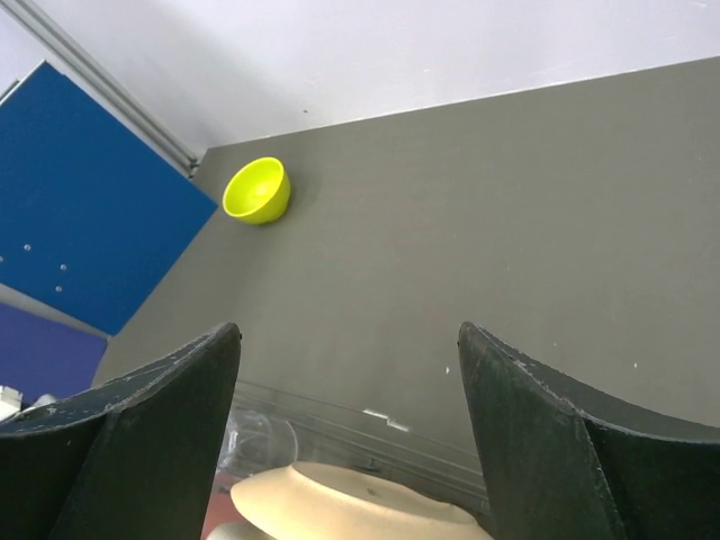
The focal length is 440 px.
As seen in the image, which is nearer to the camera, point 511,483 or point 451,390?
point 511,483

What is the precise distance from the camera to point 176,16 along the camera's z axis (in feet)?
2.098

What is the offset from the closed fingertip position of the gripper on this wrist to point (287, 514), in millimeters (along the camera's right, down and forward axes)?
(-37, 116, 98)

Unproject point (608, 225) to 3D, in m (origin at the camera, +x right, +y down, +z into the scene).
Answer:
(0.258, -0.050, 0.454)

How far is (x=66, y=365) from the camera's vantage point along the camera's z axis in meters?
0.684

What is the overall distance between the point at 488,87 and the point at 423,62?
98 mm

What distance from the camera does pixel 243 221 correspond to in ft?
2.196

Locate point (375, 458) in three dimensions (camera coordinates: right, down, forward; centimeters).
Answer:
(1.5, 18.6, 44.3)

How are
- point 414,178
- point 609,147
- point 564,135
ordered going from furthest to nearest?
point 414,178
point 564,135
point 609,147

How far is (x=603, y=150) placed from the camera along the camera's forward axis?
49.9 cm

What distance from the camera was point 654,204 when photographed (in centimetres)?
44.4

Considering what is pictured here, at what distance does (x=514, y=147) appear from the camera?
0.558m

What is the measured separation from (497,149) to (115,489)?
0.578 m

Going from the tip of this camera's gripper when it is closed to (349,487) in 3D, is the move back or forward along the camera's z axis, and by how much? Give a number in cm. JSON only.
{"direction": "forward", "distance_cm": 13.0}

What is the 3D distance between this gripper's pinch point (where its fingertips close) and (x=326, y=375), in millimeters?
382

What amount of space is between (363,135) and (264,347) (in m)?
0.364

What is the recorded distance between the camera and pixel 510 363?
0.343ft

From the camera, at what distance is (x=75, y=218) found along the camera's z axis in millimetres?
649

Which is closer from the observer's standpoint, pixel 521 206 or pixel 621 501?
pixel 621 501

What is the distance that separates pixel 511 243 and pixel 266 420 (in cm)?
32.7

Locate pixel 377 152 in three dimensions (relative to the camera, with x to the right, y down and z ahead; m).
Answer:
(0.026, -0.184, 0.669)

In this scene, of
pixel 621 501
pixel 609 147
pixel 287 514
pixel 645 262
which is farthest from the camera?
pixel 609 147

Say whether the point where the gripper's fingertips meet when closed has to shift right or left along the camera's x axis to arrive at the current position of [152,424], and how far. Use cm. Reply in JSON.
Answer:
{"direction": "left", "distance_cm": 3.6}

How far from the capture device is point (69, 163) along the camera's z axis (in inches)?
24.54

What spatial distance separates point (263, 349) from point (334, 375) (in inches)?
4.67

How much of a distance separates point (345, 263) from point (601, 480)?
0.527 m

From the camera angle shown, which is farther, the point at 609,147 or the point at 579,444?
the point at 609,147
